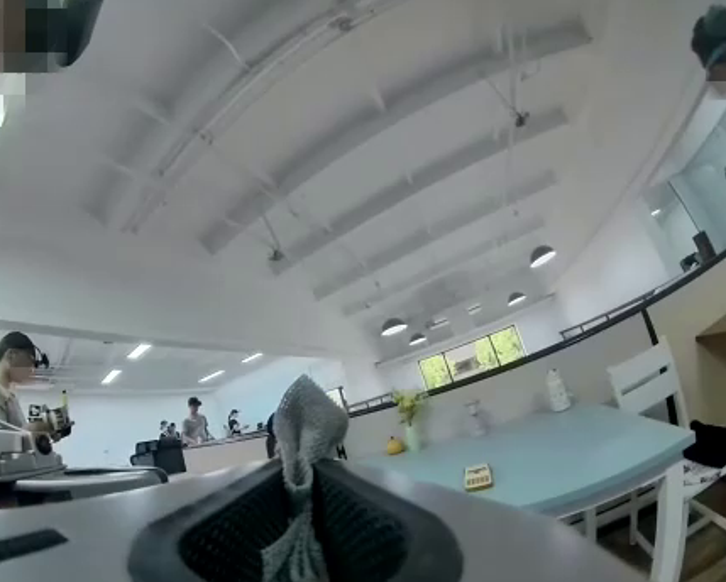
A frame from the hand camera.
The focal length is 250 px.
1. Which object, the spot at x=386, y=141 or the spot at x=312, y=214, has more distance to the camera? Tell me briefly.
It's the spot at x=312, y=214.
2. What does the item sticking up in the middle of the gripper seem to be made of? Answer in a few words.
Soft, textured woven fabric
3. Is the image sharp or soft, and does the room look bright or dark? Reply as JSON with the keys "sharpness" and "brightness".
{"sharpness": "soft", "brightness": "bright"}
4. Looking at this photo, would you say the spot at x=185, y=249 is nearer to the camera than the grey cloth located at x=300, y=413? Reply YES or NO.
NO
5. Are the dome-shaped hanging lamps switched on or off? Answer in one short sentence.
The dome-shaped hanging lamps are switched on.
